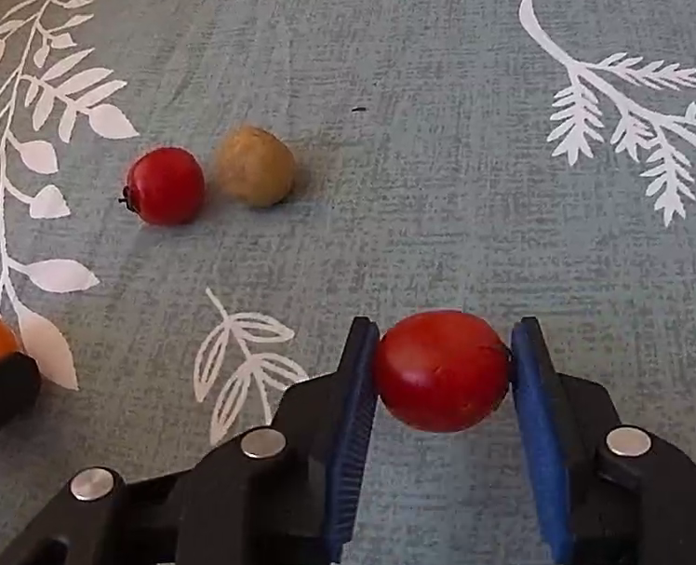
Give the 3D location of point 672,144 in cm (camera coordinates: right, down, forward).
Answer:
(11.7, -4.8, 17.9)

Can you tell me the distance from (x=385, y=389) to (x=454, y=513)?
4.8 cm

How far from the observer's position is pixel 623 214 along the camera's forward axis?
170 millimetres

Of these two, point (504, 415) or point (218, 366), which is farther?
point (218, 366)

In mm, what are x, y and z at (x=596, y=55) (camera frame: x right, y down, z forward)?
(104, -94, 211)

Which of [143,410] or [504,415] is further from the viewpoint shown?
[143,410]

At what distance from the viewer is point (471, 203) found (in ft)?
0.612

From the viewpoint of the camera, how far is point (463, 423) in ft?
0.369

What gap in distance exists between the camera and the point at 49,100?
28.2 centimetres

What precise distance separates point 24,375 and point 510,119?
7.66 inches

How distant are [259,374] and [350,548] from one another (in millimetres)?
58

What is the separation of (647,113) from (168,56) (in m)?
0.234

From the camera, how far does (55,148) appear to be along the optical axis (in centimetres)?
25.7

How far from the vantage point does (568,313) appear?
0.516ft

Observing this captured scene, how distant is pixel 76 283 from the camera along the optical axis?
0.205 meters

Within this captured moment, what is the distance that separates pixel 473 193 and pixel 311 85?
96mm

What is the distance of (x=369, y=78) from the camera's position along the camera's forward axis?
23.3 cm

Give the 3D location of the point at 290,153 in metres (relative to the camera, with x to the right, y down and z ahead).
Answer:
(-0.021, -0.045, 0.200)

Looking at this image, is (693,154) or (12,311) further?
(12,311)

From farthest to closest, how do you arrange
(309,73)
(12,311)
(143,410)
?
(309,73) → (12,311) → (143,410)

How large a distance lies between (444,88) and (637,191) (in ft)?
0.295

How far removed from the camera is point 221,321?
183mm

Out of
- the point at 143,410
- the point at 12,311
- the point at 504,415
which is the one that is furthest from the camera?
the point at 12,311
